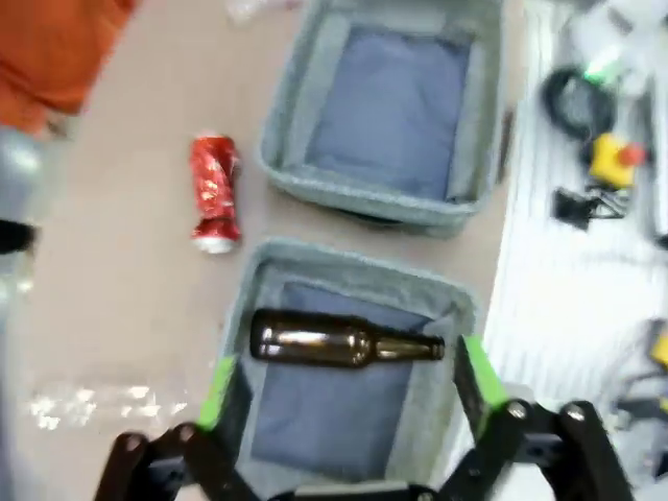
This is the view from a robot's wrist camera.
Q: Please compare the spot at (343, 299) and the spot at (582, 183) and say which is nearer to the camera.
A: The spot at (343, 299) is nearer the lens.
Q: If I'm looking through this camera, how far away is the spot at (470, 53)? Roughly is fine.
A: Looks like 430 millimetres.
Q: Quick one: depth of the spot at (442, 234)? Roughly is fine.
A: Depth: 414 millimetres.
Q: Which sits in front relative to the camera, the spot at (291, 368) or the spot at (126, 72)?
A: Pretty sure it's the spot at (291, 368).
